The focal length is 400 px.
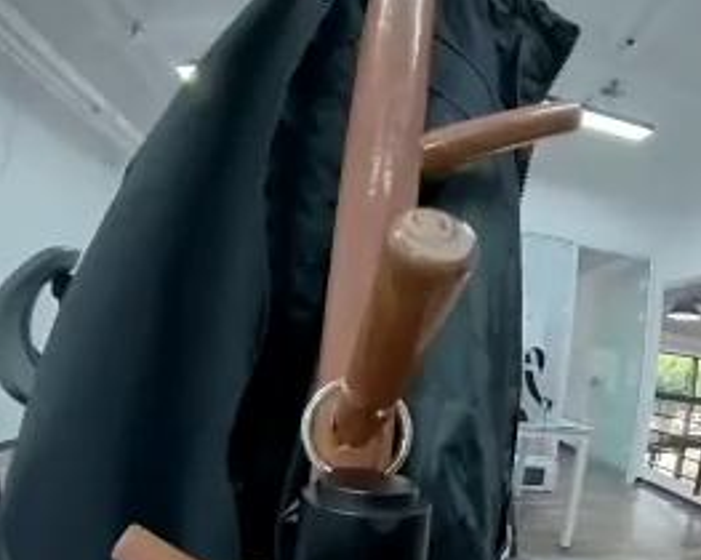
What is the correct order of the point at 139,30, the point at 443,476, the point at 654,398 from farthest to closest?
the point at 654,398 > the point at 139,30 > the point at 443,476

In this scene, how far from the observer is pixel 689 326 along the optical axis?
3781mm

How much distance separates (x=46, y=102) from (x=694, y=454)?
678.7 cm

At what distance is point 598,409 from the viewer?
3788mm

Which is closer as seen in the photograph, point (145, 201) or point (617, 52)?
point (145, 201)

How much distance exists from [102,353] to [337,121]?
0.538ft

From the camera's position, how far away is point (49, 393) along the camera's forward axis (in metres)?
0.180

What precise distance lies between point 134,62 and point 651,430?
5.976m

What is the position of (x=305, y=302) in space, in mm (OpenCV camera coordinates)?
(-22, 11, 197)

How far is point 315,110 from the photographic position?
20.1 centimetres

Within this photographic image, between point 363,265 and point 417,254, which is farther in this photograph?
point 363,265

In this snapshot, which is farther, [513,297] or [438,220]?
[513,297]

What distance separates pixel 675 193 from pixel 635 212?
20.04 inches

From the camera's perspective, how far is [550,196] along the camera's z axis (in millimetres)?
3775

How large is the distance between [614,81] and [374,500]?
9.752 ft

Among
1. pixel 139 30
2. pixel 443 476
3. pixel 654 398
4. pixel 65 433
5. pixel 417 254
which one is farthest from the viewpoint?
pixel 654 398

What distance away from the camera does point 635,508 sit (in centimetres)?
251.1

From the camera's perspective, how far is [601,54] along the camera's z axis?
285.2 cm

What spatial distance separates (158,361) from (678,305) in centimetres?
545.0

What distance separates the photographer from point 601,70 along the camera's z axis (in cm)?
299.2

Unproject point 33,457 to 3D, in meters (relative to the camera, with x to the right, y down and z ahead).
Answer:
(-0.170, 0.084, 0.170)

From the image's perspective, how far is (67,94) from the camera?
2784mm

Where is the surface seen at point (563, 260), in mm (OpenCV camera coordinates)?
(2047, -258, 3643)
